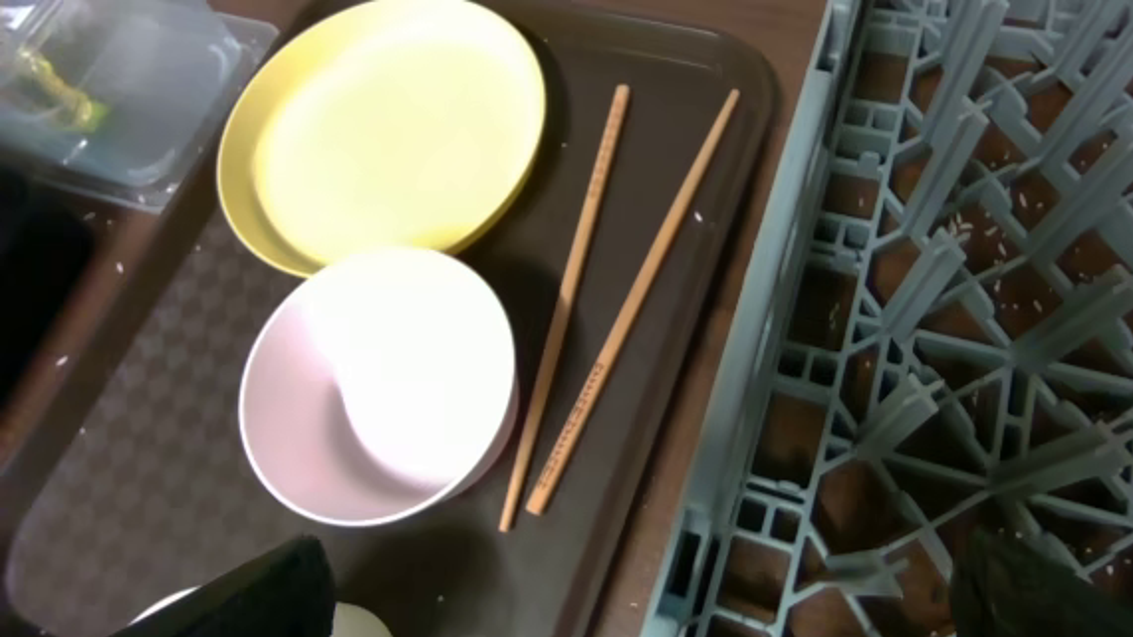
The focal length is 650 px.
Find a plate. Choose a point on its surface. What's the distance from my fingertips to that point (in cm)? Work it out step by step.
Where the fingertips would meet: at (627, 590), depth ≈ 9.5 cm
Plate: at (385, 126), depth ≈ 36.9 cm
Ahead = object depth - fingertip depth = 36.9 - 9.5 = 27.4 cm
Right of the fingertips ≈ -14.0 cm
Down from the fingertips ≈ -16.6 cm
Distance = √(ahead² + right² + down²) = √(27.4² + (-14.0)² + (-16.6)²) = 35.0 cm
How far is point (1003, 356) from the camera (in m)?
0.264
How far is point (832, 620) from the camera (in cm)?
25.3
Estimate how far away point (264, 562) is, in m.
0.084
